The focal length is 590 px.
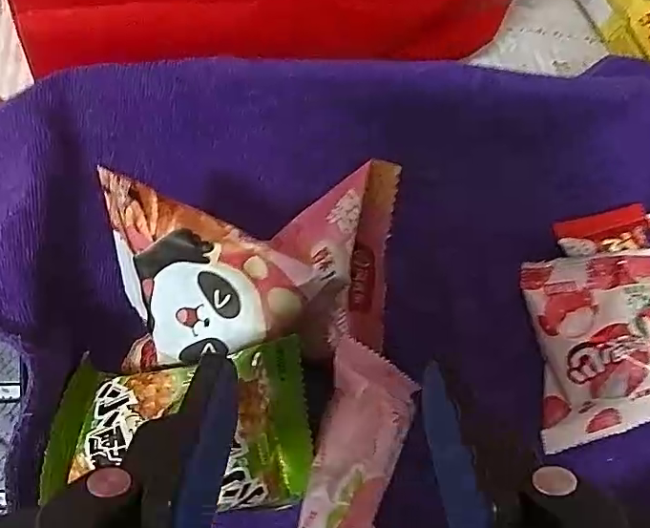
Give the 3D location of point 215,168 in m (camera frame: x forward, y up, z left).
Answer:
(0.226, 0.037, 0.043)

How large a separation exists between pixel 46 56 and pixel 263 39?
3.73 inches

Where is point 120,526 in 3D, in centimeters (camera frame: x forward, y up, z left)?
(7.2, -3.7, 2.8)

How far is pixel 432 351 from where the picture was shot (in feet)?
0.729

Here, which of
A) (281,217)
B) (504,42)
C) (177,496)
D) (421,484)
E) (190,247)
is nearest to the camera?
(177,496)

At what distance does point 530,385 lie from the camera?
0.733 ft

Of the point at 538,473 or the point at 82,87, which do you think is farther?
the point at 82,87

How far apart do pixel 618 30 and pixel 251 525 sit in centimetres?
34.0

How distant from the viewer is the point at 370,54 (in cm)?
25.5

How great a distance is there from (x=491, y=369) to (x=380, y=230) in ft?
0.277

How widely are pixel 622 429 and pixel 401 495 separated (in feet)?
0.318

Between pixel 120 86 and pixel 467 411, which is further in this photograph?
pixel 120 86

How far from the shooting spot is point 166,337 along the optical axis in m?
0.166

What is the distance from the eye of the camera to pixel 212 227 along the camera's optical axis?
159 mm

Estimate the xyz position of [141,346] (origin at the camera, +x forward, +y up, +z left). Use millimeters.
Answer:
(186, -28, 60)

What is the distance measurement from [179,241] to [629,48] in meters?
0.303

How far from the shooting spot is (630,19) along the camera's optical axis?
0.303m

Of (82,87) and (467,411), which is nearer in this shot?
(467,411)

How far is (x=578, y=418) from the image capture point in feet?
0.705

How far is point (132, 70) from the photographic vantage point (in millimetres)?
209

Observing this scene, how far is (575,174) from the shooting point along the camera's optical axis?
10.42 inches

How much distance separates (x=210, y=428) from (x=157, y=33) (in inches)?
7.12

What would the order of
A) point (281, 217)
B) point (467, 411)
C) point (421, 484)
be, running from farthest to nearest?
1. point (281, 217)
2. point (421, 484)
3. point (467, 411)
